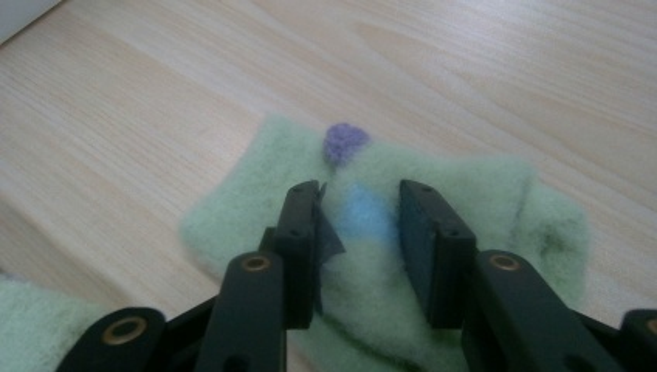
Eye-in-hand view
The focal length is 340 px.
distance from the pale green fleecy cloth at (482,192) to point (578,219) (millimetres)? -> The pale green fleecy cloth at (482,192) and point (578,219) sit about 46mm from each other.
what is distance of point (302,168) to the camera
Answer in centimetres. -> Measured from the camera, point (302,168) is 12.1cm away.
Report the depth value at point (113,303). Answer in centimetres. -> Seen from the camera, point (113,303) lies at a depth of 11.5cm.
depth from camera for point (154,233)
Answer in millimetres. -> The distance from the camera to point (154,233) is 124mm.
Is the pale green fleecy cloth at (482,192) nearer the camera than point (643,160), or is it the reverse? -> Looking at the pale green fleecy cloth at (482,192) and point (643,160), what sits nearer the lens is the pale green fleecy cloth at (482,192).
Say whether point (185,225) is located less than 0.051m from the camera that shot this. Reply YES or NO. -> NO
